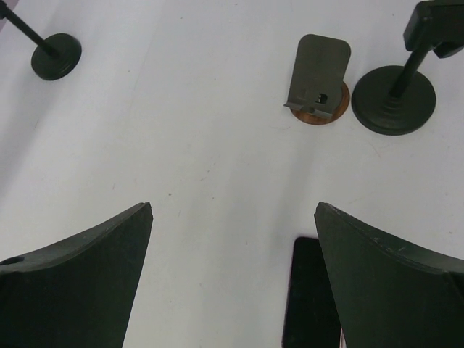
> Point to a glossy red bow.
I can't tell, because I don't see any glossy red bow.
